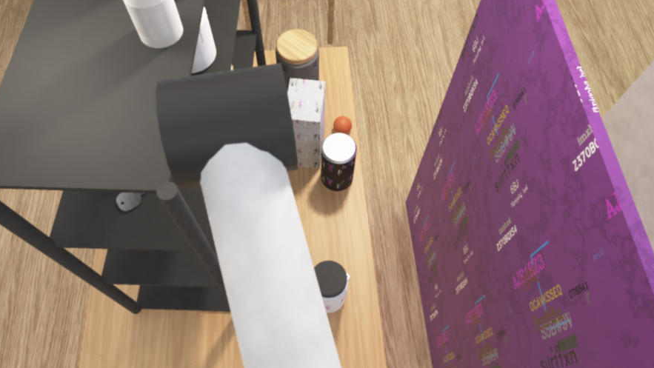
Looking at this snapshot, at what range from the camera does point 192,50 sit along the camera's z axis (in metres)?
0.530

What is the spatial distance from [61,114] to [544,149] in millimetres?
729

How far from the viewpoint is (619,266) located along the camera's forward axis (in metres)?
0.667

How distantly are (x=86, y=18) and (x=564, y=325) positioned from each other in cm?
82.4

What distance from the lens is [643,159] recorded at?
183.7 cm

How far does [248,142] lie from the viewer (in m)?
0.328

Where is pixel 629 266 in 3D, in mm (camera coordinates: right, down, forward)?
(392, 107, 647)

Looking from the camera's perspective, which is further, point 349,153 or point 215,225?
point 349,153

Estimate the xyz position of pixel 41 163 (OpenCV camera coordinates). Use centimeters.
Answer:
(-26.7, -1.9, 46.6)

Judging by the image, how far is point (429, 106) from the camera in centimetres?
226.5

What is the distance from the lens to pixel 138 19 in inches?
19.58

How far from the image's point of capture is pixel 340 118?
104.3 cm

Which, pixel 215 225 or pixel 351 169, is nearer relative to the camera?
pixel 215 225

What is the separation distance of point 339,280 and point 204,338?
0.270 metres

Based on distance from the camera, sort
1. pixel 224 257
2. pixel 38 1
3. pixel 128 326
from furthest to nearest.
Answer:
pixel 128 326
pixel 38 1
pixel 224 257

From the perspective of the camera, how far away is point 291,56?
98.7cm

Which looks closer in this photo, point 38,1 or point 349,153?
point 38,1

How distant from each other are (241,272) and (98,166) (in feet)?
0.767

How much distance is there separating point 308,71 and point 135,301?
21.54 inches

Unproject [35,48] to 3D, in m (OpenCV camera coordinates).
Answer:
(-0.309, -0.144, 0.528)

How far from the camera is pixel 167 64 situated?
521mm

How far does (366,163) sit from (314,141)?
3.947ft

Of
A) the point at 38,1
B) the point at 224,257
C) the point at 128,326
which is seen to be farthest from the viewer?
the point at 128,326
